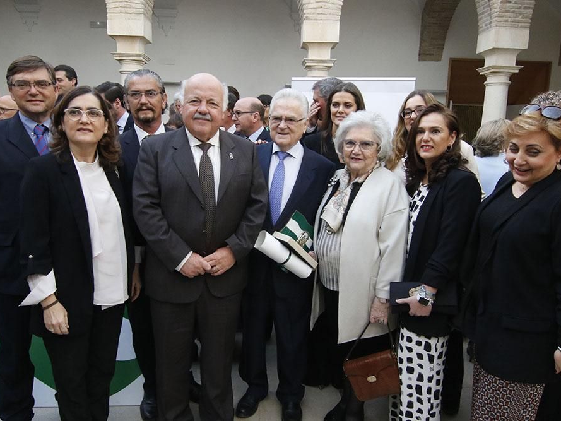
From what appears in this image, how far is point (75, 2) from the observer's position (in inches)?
388

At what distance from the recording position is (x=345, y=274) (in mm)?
2229

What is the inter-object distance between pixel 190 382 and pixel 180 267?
3.58 ft

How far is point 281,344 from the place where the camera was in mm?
2531

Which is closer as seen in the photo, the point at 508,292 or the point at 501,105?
the point at 508,292

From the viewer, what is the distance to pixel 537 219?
1.70 meters

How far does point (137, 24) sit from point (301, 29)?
287 centimetres

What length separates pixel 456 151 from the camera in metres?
2.15

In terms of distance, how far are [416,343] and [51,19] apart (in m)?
11.2

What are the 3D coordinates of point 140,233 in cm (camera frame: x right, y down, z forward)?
(-77, 12, 226)

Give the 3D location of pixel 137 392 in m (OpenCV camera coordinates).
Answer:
(-0.92, 1.17, 2.65)

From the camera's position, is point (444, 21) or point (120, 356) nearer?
point (120, 356)

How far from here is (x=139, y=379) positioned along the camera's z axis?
105 inches

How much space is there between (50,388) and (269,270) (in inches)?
61.6

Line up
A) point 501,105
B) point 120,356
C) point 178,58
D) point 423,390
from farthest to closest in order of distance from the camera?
point 178,58 → point 501,105 → point 120,356 → point 423,390

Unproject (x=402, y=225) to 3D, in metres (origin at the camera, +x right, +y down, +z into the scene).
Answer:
(0.63, 0.07, 2.18)

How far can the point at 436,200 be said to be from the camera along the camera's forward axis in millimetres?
2073

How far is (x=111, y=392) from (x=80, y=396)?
2.14 feet

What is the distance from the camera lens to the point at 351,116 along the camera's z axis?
2.32 m

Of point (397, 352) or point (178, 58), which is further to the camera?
point (178, 58)

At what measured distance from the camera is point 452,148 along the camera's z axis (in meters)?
2.16

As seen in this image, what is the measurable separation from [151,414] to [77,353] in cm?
78

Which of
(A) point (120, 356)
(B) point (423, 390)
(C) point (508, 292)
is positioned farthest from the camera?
(A) point (120, 356)
